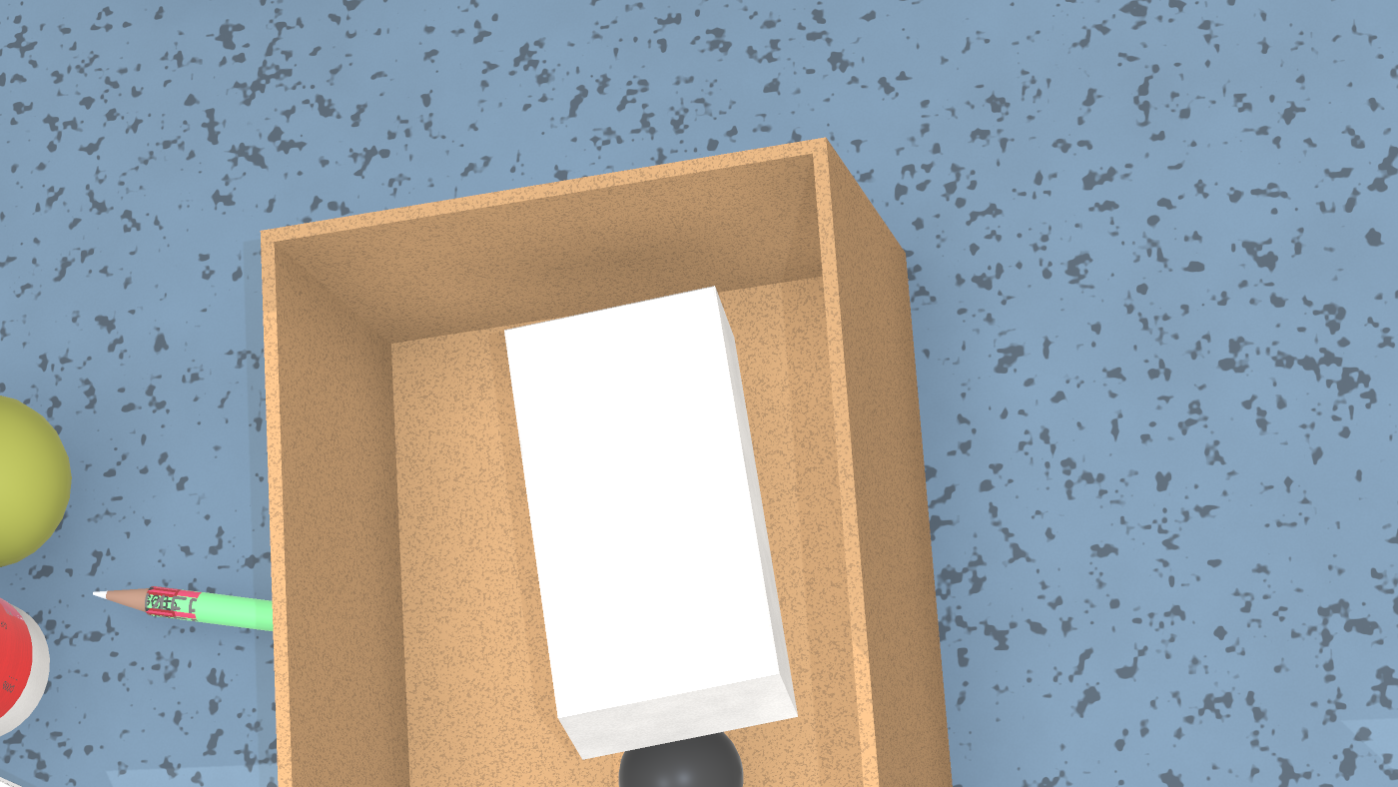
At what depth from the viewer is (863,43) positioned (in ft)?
4.63

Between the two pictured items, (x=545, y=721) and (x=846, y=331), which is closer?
(x=846, y=331)

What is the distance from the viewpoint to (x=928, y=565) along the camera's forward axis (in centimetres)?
133.7

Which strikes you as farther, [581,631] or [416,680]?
[416,680]

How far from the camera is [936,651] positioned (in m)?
1.33

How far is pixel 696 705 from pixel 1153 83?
0.939 feet

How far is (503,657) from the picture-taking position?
1.38 m

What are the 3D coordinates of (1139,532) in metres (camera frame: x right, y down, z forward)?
(0.152, 0.048, 1.329)

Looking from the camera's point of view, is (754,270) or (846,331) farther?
(754,270)

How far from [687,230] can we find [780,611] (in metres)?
0.14

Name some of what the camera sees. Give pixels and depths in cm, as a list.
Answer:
- box [648, 524]: 129.4 cm

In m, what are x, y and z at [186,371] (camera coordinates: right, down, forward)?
(-0.193, -0.008, 1.448)

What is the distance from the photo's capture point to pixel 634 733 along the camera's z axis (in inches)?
50.95

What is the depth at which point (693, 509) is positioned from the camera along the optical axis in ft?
4.25

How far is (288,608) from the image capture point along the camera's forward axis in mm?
1278

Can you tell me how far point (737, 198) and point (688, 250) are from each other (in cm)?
5.0

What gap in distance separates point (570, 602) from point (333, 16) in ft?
0.99

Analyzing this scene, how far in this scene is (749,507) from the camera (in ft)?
4.24
